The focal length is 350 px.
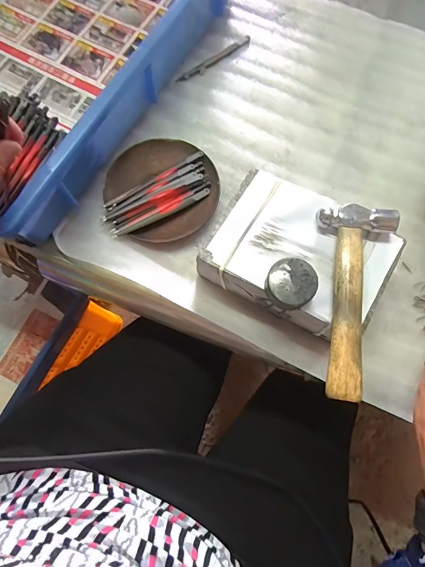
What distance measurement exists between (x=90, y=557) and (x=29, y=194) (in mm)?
267

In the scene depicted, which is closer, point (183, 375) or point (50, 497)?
point (50, 497)

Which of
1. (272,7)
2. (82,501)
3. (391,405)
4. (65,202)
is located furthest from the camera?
(272,7)

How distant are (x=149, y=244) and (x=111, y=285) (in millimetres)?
59

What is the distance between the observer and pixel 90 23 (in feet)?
1.406

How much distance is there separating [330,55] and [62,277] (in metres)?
0.402

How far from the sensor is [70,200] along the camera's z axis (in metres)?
0.351

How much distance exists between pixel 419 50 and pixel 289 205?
298 millimetres

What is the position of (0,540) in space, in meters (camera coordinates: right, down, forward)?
(-0.138, 0.167, 0.230)

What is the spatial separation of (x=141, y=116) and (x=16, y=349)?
18.06 inches

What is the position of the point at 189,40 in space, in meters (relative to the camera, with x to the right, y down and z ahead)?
(-0.026, -0.272, 0.393)

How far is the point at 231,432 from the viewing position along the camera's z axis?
0.529 m

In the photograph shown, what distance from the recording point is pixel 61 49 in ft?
1.374

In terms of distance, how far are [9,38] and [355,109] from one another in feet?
1.375

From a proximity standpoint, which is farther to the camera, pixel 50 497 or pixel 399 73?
pixel 399 73

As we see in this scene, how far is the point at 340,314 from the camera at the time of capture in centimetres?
26.8

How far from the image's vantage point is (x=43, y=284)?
25.12 inches

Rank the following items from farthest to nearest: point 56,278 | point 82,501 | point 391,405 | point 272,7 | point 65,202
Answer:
point 272,7
point 56,278
point 65,202
point 391,405
point 82,501

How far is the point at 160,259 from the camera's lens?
13.80 inches

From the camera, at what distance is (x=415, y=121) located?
1.295ft

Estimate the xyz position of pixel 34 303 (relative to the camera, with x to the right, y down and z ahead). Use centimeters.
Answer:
(-32.3, 3.7, 63.7)

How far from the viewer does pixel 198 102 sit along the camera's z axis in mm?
398

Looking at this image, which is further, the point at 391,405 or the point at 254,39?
the point at 254,39
